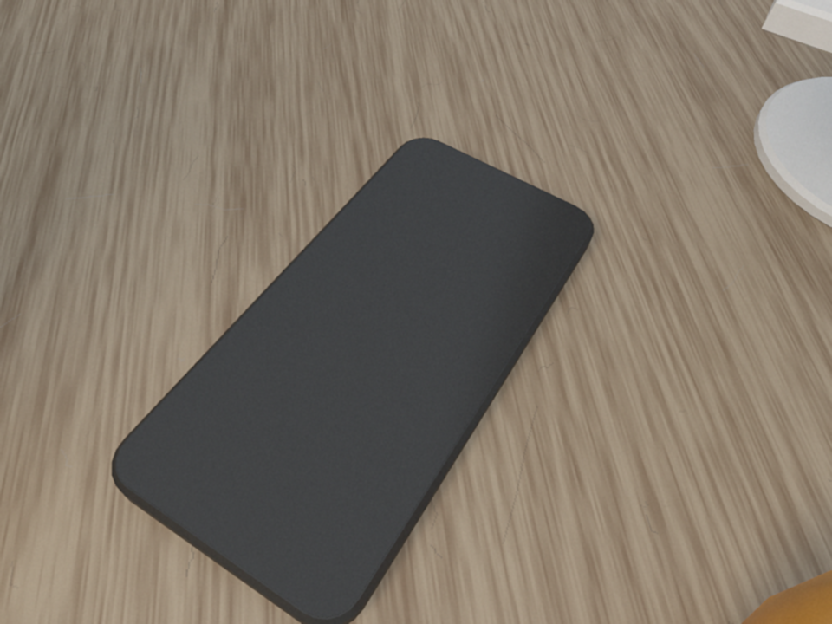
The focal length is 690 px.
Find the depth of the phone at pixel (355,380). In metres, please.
0.198 metres
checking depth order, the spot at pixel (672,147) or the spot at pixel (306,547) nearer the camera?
the spot at pixel (306,547)
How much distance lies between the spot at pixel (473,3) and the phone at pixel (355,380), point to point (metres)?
0.210 metres
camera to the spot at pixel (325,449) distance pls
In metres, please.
0.185 metres
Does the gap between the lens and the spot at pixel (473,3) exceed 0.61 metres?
no
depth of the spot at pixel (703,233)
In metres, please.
0.250 metres
